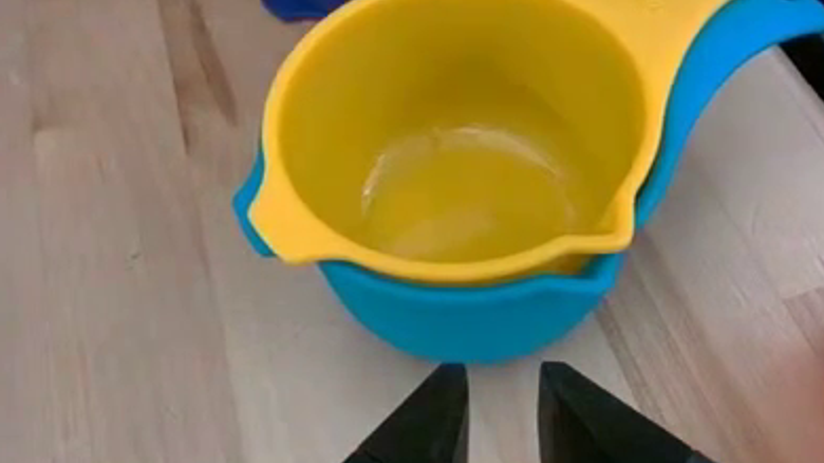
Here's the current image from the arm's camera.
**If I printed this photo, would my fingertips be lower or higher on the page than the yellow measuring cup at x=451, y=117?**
lower

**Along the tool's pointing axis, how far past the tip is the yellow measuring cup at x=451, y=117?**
9.1 cm

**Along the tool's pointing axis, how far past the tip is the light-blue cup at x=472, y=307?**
2.1 cm

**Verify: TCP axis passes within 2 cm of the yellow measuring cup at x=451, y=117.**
nope

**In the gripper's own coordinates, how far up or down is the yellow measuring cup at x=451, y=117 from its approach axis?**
up by 3.1 cm

